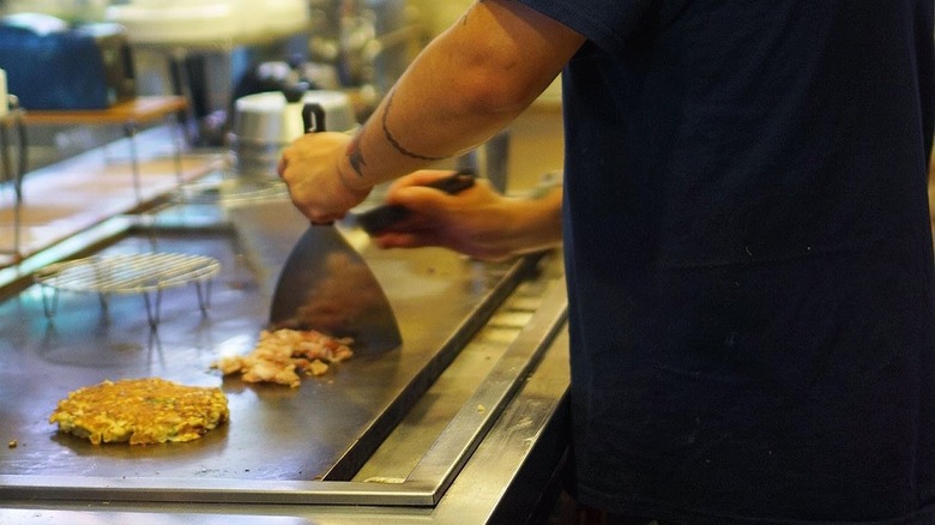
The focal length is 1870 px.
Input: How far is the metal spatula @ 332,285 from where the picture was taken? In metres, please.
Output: 2.02
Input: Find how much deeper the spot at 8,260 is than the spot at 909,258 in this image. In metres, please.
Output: 0.60
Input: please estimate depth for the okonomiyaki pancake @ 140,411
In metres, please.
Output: 1.80
